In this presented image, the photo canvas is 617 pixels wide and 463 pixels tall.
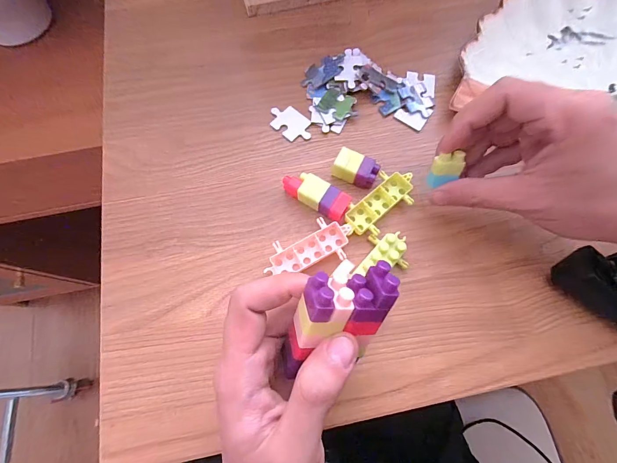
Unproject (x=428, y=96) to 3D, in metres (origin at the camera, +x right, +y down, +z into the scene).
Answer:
(0.113, -0.127, 0.286)

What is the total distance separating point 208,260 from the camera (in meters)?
0.241

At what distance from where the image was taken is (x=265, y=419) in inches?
5.66

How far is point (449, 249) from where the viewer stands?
9.80 inches

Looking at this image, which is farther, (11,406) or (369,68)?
(11,406)

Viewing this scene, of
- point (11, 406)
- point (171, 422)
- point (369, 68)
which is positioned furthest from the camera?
point (11, 406)

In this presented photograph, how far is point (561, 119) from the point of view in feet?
0.531

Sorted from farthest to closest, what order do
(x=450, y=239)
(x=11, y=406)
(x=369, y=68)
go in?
(x=11, y=406) → (x=369, y=68) → (x=450, y=239)

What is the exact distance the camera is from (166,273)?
0.238 metres

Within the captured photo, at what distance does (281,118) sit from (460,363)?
24.8 centimetres

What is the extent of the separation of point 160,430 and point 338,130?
271 mm

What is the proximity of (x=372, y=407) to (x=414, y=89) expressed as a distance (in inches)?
10.84

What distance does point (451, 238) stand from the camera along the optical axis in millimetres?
252

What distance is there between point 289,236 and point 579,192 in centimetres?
18.9

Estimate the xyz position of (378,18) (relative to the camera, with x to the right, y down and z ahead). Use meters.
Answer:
(0.074, -0.225, 0.320)

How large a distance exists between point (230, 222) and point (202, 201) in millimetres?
32

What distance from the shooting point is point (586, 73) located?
0.962 feet

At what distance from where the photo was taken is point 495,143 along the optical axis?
22.0cm

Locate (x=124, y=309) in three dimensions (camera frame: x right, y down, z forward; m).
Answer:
(-0.139, 0.059, 0.229)

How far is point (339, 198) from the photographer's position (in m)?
0.237

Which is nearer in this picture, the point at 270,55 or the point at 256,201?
the point at 256,201

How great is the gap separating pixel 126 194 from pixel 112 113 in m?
0.085

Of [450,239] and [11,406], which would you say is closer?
[450,239]
